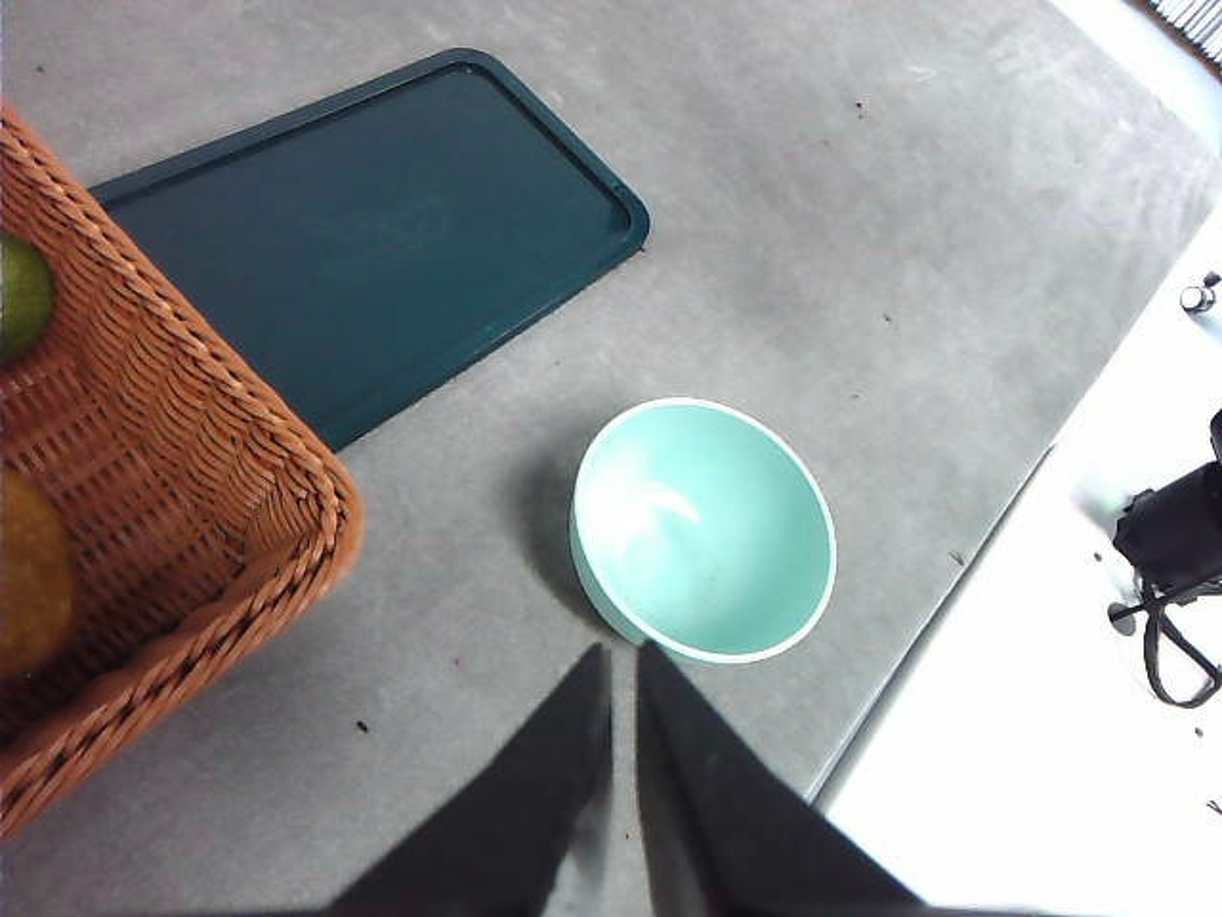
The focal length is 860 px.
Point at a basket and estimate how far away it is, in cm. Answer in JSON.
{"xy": [210, 511], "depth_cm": 33.6}
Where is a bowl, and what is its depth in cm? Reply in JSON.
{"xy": [701, 539], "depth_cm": 42.3}
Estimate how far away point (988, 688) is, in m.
0.442
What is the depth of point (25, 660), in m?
0.269
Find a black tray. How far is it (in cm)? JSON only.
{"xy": [371, 237], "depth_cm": 43.1}
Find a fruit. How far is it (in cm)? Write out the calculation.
Pixel: (35, 553)
Endpoints: (38, 490), (38, 665)
Span in the image = 665 − 490 = 175 px
Physical span ≈ 5.7 cm
Distance from the camera = focal length × physical span ÷ span in the image = 860 × 5.7 ÷ 175 = 28.0 cm
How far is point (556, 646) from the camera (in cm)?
37.3
